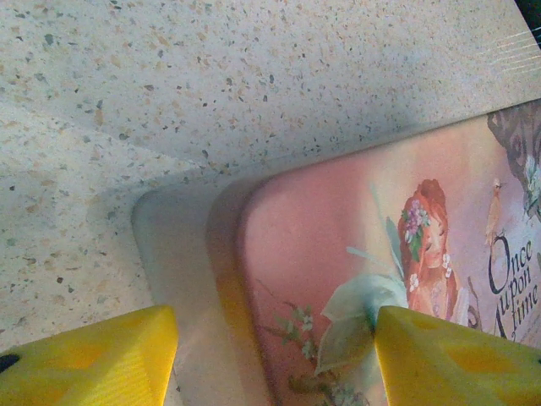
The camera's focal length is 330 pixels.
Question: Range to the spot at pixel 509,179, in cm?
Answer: Close to 15.6 centimetres.

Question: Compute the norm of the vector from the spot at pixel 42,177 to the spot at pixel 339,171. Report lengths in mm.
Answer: I get 102 millimetres.

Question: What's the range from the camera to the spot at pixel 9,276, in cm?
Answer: I'd estimate 10.8 centimetres.

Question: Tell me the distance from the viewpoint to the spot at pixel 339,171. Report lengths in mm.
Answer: Its depth is about 84 millimetres.

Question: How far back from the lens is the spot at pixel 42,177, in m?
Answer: About 0.114 metres.

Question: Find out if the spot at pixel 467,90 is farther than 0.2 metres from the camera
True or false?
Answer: true

